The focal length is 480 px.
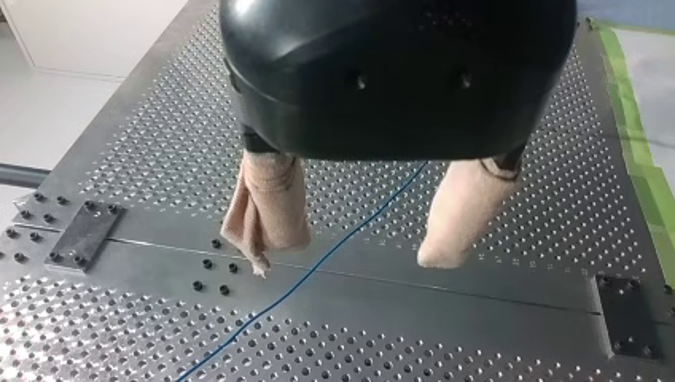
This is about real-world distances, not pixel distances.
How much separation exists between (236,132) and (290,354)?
1.187 ft

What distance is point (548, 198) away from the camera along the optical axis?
0.652m

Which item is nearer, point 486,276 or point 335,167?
point 486,276

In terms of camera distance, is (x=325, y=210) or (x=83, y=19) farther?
(x=83, y=19)

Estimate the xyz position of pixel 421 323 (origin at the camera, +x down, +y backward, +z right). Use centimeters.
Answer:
(12.6, -51.9, 8.4)

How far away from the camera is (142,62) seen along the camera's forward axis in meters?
0.833

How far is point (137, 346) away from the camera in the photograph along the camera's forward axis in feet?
1.612

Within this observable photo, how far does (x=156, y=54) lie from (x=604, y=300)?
785 millimetres

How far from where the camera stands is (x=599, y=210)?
640 mm

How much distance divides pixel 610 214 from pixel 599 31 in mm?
516

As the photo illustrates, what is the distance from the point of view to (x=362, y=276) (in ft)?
1.828

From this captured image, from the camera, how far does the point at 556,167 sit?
27.27 inches

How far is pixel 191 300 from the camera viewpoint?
1.735 feet

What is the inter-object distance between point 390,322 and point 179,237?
0.889 feet

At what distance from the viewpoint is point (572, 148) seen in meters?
0.721

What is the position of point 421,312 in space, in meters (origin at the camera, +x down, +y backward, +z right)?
(0.116, -0.528, 0.085)

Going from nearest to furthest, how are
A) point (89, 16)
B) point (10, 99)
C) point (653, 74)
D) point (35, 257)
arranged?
point (35, 257), point (653, 74), point (89, 16), point (10, 99)

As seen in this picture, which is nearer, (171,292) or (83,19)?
(171,292)

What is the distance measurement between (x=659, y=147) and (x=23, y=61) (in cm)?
232.6

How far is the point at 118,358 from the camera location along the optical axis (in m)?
0.482

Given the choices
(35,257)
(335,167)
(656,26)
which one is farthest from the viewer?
(656,26)

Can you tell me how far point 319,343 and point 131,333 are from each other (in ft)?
0.636

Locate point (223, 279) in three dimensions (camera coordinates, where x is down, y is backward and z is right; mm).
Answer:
(83, -548, -135)
